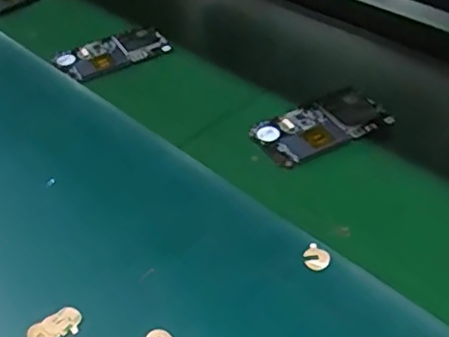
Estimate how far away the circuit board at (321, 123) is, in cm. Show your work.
Endpoints: (262, 150), (375, 102)
Actual span ≈ 11.4 cm
Apparent span = √((375 − 262)² + (150 − 102)²) = 123 px
Focal length ≈ 590 px
Distance from the camera = focal length × actual span / apparent span = 590 × 11.4 / 123 = 54.7 cm
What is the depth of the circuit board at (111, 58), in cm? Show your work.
Endpoints: (61, 71), (164, 36)
Actual span ≈ 12.2 cm
Apparent span = √((164 − 61)² + (71 − 36)²) = 109 px
Distance from the camera = focal length × actual span / apparent span = 590 × 12.2 / 109 = 66.0 cm
